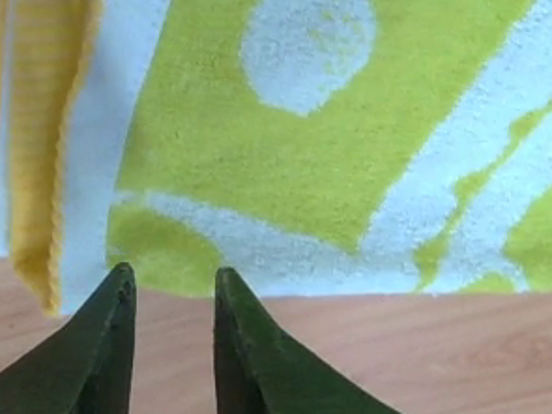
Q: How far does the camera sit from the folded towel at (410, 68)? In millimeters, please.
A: approximately 174 millimeters
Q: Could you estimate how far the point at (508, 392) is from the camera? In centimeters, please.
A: approximately 32.6 centimeters
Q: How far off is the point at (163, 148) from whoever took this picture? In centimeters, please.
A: approximately 17.0 centimeters
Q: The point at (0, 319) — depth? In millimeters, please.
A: approximately 219 millimeters
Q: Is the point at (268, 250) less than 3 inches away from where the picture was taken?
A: no
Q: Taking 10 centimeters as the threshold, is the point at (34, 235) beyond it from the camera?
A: yes
